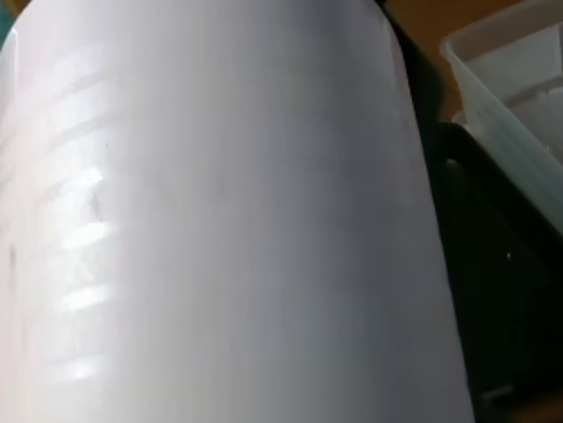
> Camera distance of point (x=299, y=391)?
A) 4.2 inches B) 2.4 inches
B
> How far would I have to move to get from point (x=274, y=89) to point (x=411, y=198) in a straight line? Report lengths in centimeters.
2.5 centimeters
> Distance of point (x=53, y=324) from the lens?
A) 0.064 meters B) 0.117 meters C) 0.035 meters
A
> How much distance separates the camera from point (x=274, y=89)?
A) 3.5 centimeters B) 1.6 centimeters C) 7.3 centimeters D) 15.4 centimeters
C
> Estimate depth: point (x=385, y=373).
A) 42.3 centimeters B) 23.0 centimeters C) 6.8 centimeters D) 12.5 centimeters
C
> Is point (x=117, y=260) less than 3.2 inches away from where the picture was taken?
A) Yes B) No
A
